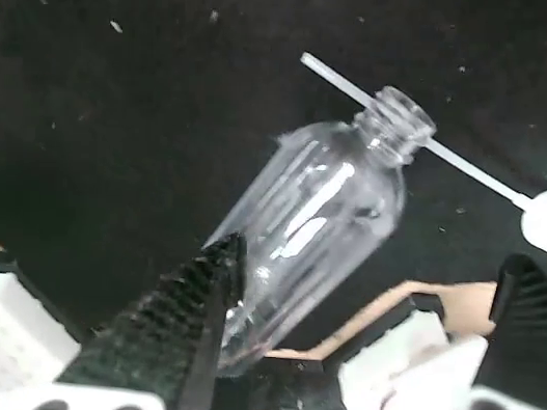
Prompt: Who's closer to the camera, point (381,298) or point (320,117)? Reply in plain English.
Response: Of point (381,298) and point (320,117), the lower depth value goes to point (320,117).

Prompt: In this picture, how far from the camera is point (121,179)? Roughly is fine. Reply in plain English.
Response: By my estimate, point (121,179) is 17 centimeters from the camera.

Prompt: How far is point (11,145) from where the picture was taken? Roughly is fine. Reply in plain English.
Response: Point (11,145) lies at roughly 16 centimeters from the camera.

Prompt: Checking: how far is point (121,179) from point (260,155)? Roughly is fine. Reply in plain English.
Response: The Euclidean distance from point (121,179) to point (260,155) measures 5 centimeters.

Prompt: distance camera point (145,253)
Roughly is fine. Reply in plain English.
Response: From where the picture was taken, point (145,253) is about 19 centimeters away.

